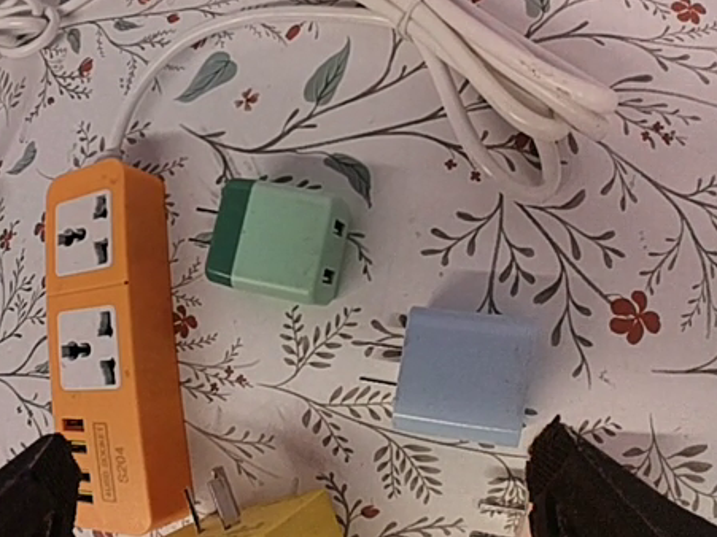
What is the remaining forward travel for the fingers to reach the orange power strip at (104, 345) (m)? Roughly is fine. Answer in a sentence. Ignoring sideways offset, the orange power strip at (104, 345) is ahead of the fingertips along the gripper's axis by 0.09 metres.
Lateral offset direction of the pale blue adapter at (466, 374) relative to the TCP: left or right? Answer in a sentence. Relative to the gripper, the pale blue adapter at (466, 374) is on the right.
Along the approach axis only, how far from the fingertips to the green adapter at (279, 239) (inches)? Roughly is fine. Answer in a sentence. For the fingertips to be even with the green adapter at (279, 239), the arm must advance 4 inches.
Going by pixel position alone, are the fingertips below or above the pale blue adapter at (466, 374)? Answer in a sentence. The fingertips appear below the pale blue adapter at (466, 374) in the image.
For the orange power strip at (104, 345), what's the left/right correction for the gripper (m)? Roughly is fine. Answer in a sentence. The side offset from the fingertips to the orange power strip at (104, 345) works out to 0.08 metres to the left.
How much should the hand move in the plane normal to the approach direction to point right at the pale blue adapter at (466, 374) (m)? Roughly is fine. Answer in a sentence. The gripper should go 0.05 metres to the right and 0.03 metres down.
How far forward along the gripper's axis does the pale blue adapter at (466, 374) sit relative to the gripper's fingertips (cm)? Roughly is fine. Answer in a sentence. Ignoring sideways offset, the pale blue adapter at (466, 374) is ahead of the fingertips along the gripper's axis by 5 centimetres.
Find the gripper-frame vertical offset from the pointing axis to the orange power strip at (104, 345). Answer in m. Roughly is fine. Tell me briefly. The gripper should go 0.05 metres down.
